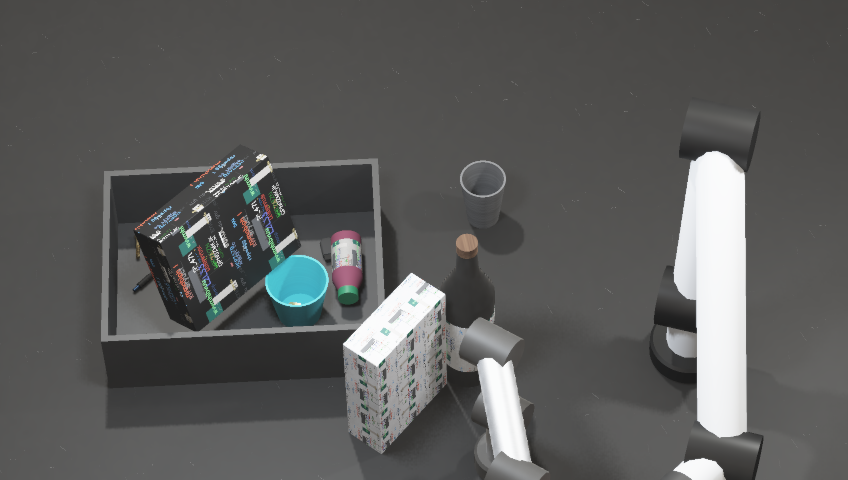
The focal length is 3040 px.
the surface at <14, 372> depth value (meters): 4.4
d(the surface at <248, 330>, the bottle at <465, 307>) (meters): 0.3
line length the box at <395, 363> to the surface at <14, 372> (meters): 0.6
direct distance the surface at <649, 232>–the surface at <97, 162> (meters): 0.8
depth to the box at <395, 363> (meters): 4.2
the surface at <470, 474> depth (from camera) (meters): 4.3
